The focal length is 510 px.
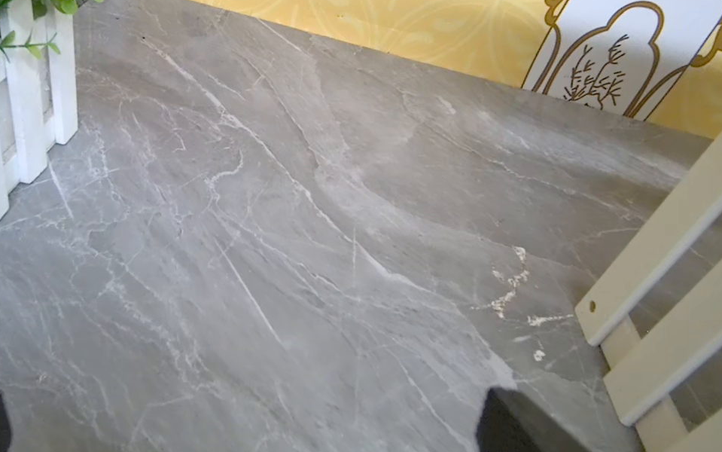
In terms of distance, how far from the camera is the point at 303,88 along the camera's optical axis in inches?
16.17

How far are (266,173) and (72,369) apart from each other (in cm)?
16.3

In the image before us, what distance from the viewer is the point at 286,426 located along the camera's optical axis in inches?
8.80

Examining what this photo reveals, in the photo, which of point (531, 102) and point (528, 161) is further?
point (531, 102)

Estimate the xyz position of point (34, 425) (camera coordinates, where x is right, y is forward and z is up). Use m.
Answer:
(-0.126, 0.185, -0.073)

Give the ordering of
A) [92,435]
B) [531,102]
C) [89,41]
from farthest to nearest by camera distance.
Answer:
[531,102]
[89,41]
[92,435]

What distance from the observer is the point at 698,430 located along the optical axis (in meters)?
0.243

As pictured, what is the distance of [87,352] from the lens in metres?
0.209

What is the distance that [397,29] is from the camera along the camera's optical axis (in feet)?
1.695

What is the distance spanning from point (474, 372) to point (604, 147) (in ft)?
0.928

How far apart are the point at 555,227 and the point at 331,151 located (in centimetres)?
15.2

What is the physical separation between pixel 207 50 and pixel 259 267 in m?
0.224

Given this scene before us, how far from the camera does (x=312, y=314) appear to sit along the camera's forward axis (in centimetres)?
26.4

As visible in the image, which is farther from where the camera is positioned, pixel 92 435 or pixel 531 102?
pixel 531 102

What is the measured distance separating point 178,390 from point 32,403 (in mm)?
58

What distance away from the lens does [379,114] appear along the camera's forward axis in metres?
0.418

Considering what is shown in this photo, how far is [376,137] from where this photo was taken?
0.390 m

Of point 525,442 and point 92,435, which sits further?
point 92,435

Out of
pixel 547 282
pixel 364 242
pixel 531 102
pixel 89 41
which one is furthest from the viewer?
pixel 531 102

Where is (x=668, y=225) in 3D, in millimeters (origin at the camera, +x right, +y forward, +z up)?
(133, 273, 4)

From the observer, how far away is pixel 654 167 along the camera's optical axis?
1.573ft

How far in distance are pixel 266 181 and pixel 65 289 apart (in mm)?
137

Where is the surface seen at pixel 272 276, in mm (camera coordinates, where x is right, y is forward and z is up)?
(-48, 271, -24)
